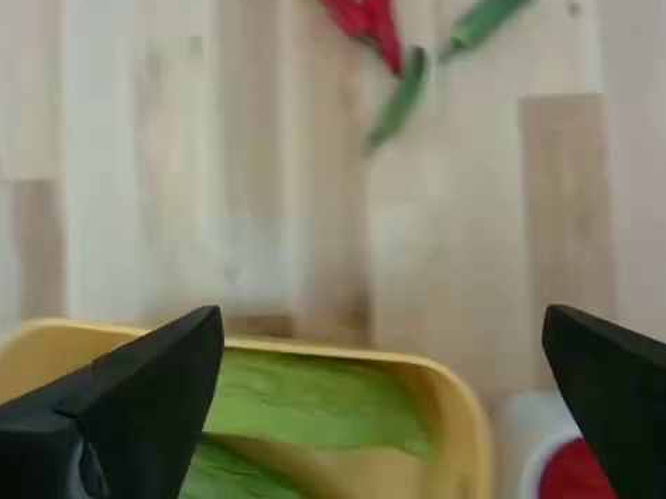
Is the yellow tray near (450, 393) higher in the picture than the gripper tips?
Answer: No.
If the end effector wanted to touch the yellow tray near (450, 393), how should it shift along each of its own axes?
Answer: 1.4 inches to the right, 2.7 inches down, 2.5 inches forward.
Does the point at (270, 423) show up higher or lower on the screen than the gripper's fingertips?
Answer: Lower.
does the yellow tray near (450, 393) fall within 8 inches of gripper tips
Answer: Yes.
